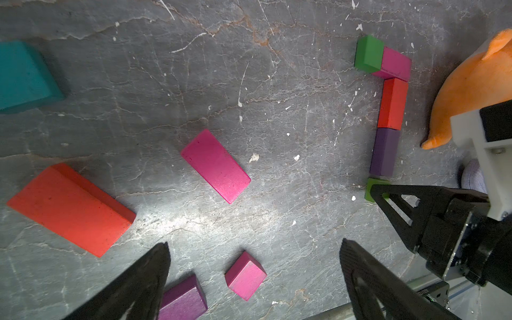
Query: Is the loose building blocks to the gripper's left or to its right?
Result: left
